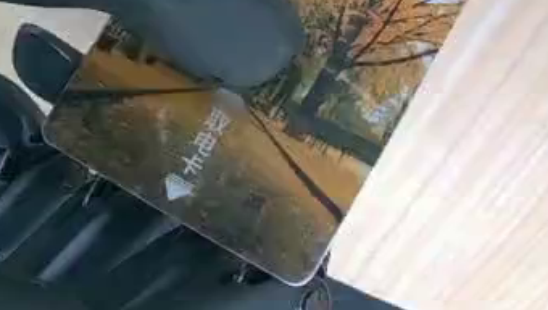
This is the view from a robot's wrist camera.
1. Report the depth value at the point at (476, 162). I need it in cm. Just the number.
20.6
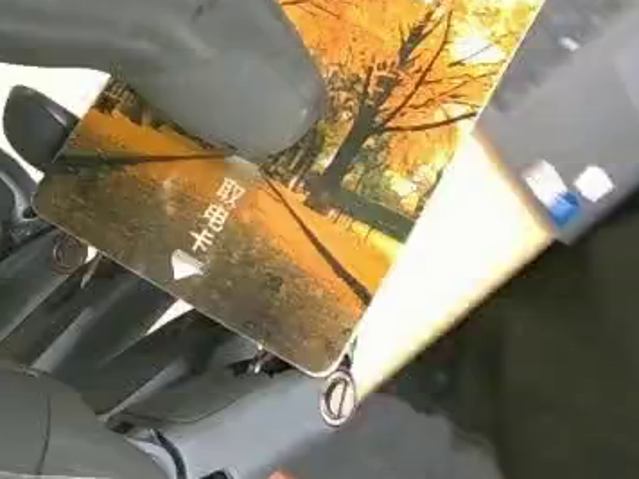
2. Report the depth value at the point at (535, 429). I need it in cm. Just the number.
65.0
